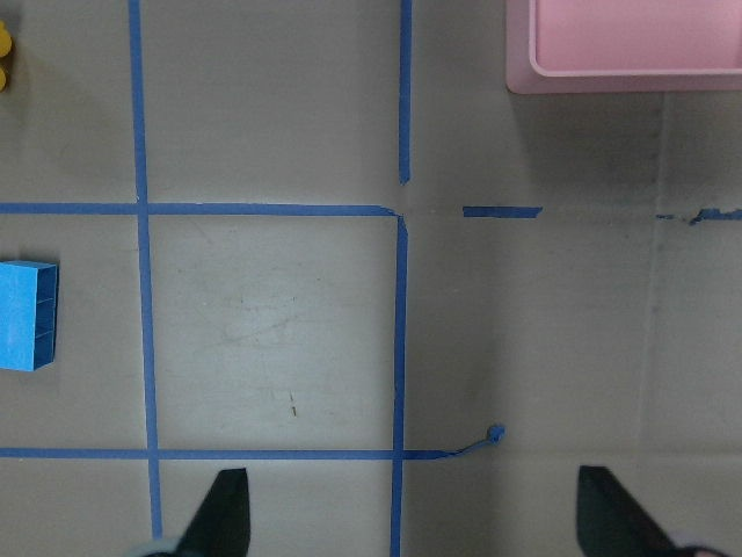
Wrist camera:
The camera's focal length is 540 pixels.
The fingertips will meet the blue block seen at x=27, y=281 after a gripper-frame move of 0.321 metres left, 0.021 metres up and 0.315 metres forward.
